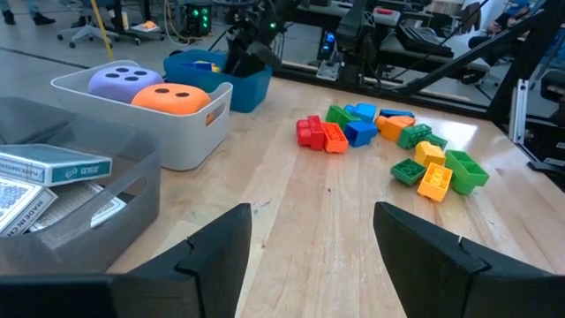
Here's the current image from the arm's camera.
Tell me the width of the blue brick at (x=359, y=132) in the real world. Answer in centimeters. 5.4
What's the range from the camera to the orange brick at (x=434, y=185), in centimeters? 38.4
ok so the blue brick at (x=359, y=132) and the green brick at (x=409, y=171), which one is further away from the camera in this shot blue brick
